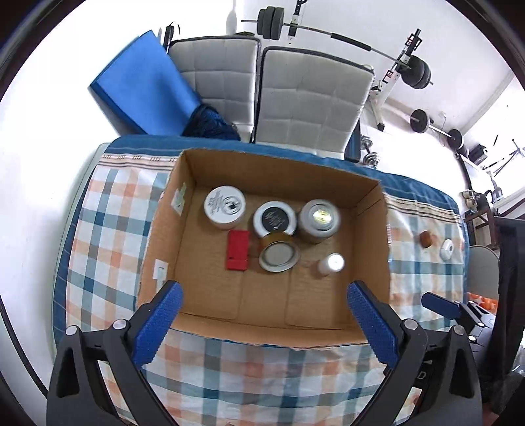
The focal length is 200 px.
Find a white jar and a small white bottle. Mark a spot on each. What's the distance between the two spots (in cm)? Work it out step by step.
White jar: at (225, 207), depth ~ 32.9 cm
Small white bottle: at (330, 263), depth ~ 30.9 cm
Offset in the image plane ~ 19.5 cm
Depth offset = 32.9 - 30.9 = 2.0 cm
Straight-line distance = sqrt(offset in the image plane**2 + depth offset**2) = sqrt(19.5**2 + 2.0**2) = 19.6 cm
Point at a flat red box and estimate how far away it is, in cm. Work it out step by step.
Pixel: (237, 249)
Edge pixels: (236, 270), (239, 230)
Span in the image = sqrt((239 - 236)**2 + (270 - 230)**2) = 40 px
Physical span ~ 6.9 cm
Depth = focal length * physical span / span in the image = 200 * 6.9 / 40 = 34.5 cm
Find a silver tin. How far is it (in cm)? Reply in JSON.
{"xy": [320, 219], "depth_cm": 31.9}
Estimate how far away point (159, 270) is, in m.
0.269
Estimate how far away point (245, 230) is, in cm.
36.1
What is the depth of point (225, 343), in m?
0.295
